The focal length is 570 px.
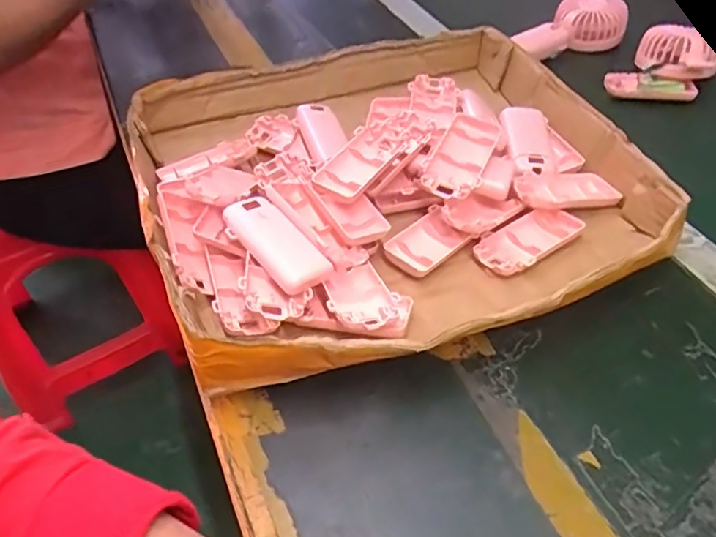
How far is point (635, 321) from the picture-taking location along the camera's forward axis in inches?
17.51

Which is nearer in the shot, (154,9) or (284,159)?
(284,159)

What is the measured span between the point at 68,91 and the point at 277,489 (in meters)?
0.604

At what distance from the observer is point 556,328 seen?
1.446ft

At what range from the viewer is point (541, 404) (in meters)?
0.398

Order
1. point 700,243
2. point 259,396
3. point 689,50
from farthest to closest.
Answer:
point 689,50, point 700,243, point 259,396

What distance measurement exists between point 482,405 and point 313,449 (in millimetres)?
120

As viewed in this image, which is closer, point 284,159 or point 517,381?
point 517,381

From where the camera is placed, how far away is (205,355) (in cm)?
35.4

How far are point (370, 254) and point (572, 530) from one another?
0.246m

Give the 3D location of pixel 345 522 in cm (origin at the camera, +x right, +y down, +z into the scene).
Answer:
(-0.8, 15.5, 34.7)

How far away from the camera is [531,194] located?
489mm

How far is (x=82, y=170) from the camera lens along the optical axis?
2.646ft

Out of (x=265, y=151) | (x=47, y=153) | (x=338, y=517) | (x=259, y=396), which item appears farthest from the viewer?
(x=47, y=153)

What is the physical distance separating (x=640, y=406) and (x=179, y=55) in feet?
1.918

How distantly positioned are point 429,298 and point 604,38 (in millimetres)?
447

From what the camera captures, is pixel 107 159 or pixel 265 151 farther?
pixel 107 159

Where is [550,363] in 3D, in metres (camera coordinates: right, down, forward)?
(0.143, 0.070, 0.423)

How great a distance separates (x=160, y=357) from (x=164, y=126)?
68.9 centimetres

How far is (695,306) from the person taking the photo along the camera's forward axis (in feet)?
1.476

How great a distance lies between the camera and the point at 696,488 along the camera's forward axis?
0.360 metres

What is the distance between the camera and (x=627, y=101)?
0.642 metres

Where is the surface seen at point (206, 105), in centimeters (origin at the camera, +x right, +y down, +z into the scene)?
(-15.2, -16.4, 57.2)
